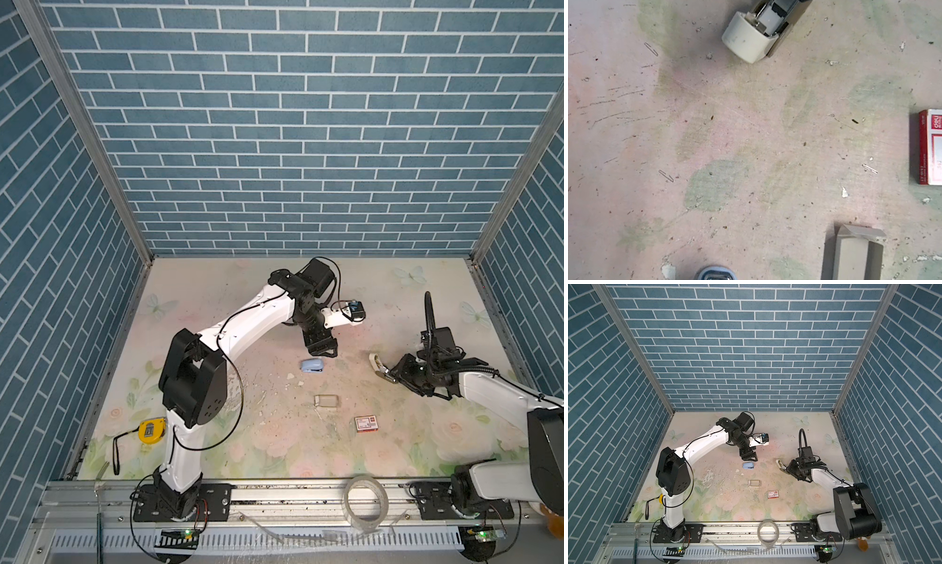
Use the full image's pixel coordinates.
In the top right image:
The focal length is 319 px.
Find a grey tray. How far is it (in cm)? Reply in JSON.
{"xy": [851, 272], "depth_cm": 23.4}
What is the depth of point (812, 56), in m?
0.24
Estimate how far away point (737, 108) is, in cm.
23.3
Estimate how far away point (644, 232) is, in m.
0.23
